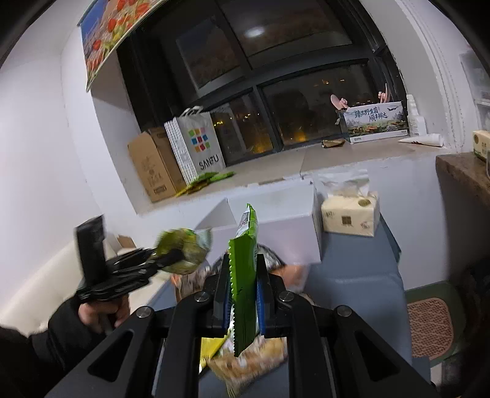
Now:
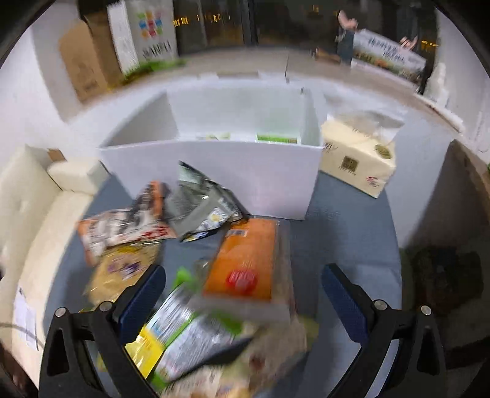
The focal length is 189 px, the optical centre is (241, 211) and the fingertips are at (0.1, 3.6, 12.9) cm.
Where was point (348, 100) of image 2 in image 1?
[333, 180]
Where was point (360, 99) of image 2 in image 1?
[347, 173]
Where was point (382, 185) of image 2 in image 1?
[371, 225]
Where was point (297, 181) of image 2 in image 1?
[306, 236]
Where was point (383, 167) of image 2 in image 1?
[366, 213]
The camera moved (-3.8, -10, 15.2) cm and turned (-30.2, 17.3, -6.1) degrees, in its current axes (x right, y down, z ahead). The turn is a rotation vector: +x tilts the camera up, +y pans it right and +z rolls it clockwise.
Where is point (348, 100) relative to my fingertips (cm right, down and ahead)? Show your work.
Same point in image 1: (333, 180)
Lens distortion: too large to triangulate
Depth ~ 19.9 cm
Right of the camera ~ 15.0 cm
Down from the camera ~ -15.6 cm
Offset = (right, down, depth) - fingertips = (15.0, -15.6, 19.9) - (0.1, 3.6, 12.9) = (14.9, -19.2, 7.0) cm
Between the fingers? no
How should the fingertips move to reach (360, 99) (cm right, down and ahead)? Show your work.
Same point in image 1: (347, 173)
Lens distortion: too large to triangulate
Depth ~ 18.3 cm
Right of the camera ~ 16.2 cm
Down from the camera ~ -15.3 cm
Offset = (right, down, depth) - fingertips = (16.2, -15.3, 18.3) - (0.1, 3.6, 12.9) = (16.1, -18.9, 5.4) cm
Between the fingers? no
